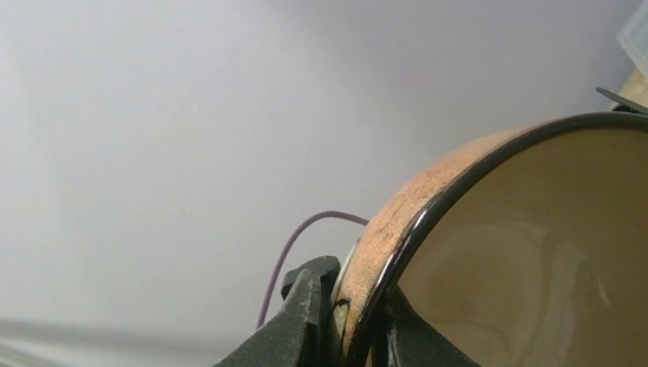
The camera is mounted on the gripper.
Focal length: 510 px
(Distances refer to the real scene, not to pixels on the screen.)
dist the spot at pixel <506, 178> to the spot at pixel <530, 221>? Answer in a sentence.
The segment joining the spot at pixel <506, 178> and the spot at pixel <530, 221> has a length of 2.1cm.
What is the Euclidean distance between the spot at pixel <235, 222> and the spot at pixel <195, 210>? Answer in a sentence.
Measured point to point, the spot at pixel <235, 222> and the spot at pixel <195, 210> are 6.9cm apart.
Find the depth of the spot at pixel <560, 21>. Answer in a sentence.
The camera depth at the spot at pixel <560, 21> is 74.6cm.
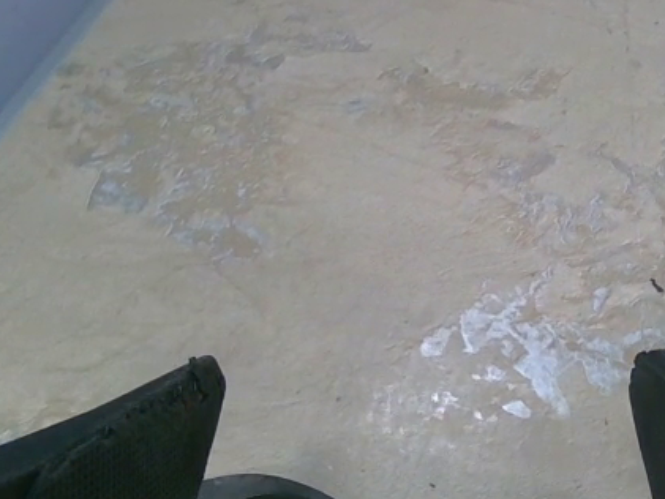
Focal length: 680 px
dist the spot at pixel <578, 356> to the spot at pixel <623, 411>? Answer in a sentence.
The segment joining the spot at pixel <578, 356> and the spot at pixel <623, 411> has a length of 2.1cm.
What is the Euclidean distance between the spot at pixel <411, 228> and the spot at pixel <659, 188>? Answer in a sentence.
Measured point to point, the spot at pixel <411, 228> and the spot at pixel <659, 188> are 8.9cm apart.
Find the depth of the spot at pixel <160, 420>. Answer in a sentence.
The camera depth at the spot at pixel <160, 420> is 12.5cm.
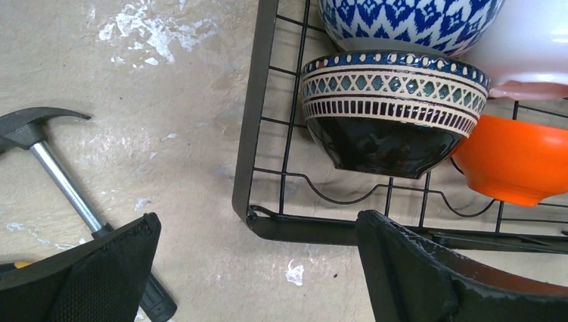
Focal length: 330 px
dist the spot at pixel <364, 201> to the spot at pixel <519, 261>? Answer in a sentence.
The segment joining the spot at pixel <364, 201> and the spot at pixel <519, 261> has a length of 20.7cm.
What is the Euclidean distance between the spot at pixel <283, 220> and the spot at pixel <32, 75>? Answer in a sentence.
Measured point to point, the spot at pixel <283, 220> and the spot at pixel <32, 75> are 18.3cm apart.
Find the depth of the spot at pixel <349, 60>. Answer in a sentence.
The camera depth at the spot at pixel <349, 60> is 16.5cm.
